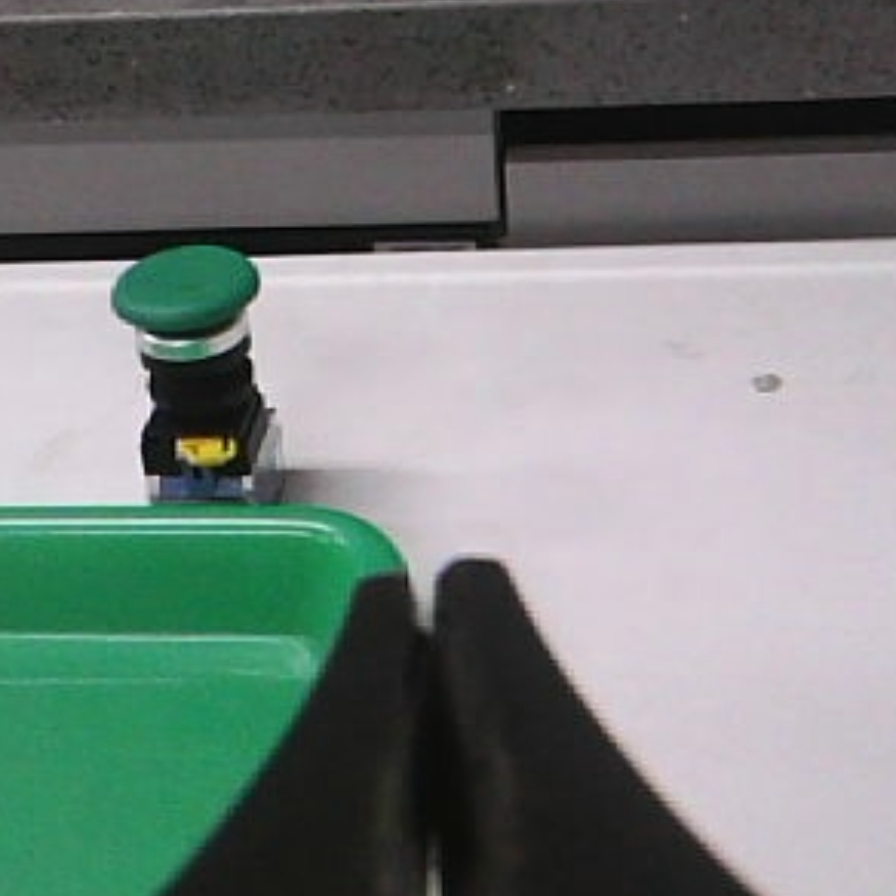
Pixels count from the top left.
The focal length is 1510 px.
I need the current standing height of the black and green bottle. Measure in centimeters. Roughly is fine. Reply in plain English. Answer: As it sits, the black and green bottle is 8 centimeters tall.
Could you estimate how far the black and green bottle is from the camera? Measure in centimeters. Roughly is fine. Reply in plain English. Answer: The black and green bottle has a depth from the camera of 39 centimeters.
